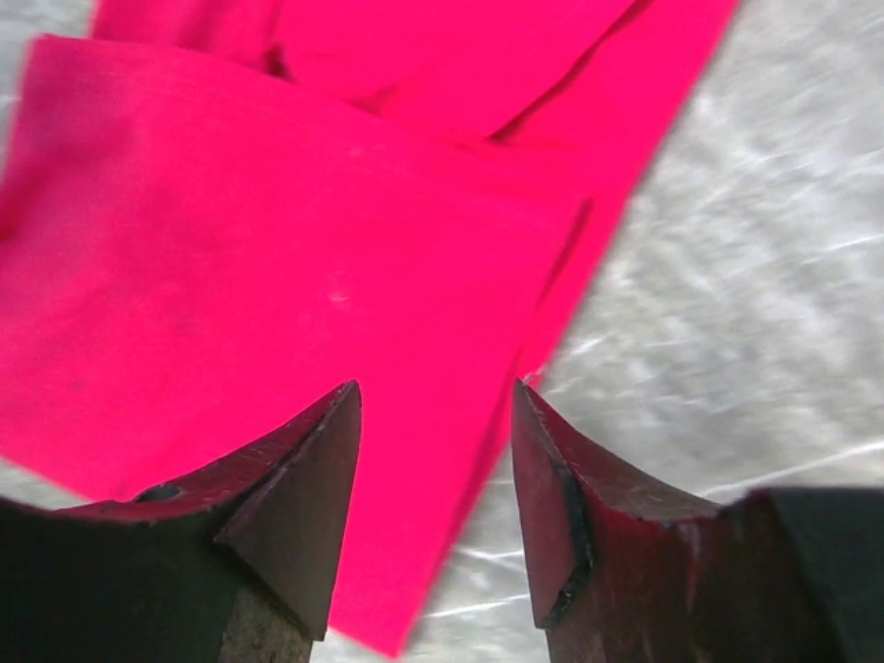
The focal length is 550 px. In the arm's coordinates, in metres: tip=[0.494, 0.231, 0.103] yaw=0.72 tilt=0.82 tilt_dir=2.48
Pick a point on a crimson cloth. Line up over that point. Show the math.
Crimson cloth: at (268, 203)
Where the gripper would land: (477, 360)
Gap right in the picture ~ -0.091 m
Gap up in the picture ~ 0.066 m
Picture right, in the arm's axes = (cos(yaw), sin(yaw)) = (cos(0.72), sin(0.72)) = (0.752, 0.659)
Picture up, in the arm's axes = (-sin(yaw), cos(yaw)) = (-0.659, 0.752)
Move = gap right * picture right + gap up * picture up = -0.091 * (0.752, 0.659) + 0.066 * (-0.659, 0.752) = (-0.112, -0.010) m
New position = tip + move = (0.494, 0.231) + (-0.112, -0.010) = (0.382, 0.221) m
Distance to move = sqrt((-0.112)**2 + (-0.010)**2) = 0.112 m
Already lined up (within 0.02 m)? 0.112 >= 0.02, so no
